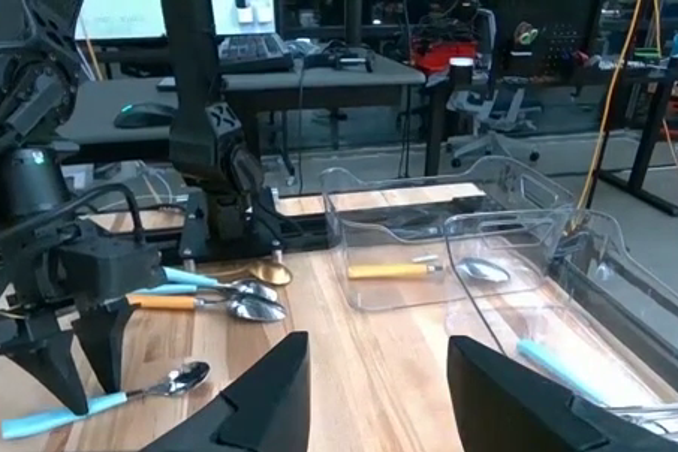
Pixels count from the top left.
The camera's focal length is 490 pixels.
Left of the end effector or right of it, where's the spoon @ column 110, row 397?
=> left
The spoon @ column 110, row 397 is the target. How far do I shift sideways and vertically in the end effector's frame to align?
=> 20.6 cm to the left, then 18.4 cm down
